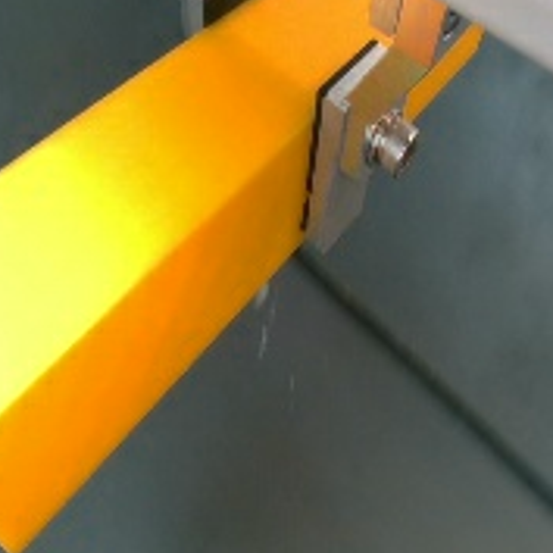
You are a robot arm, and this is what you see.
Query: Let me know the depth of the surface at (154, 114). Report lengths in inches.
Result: 4.7 inches
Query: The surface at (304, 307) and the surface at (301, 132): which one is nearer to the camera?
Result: the surface at (301, 132)
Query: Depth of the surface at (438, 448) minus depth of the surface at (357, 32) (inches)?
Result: 6.8 inches
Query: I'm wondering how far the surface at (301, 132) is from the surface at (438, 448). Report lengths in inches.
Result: 9.5 inches
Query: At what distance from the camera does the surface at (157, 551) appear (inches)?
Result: 10.8 inches
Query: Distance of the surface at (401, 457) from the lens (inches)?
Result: 12.2 inches
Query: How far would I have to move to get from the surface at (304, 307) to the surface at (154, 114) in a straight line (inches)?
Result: 9.8 inches
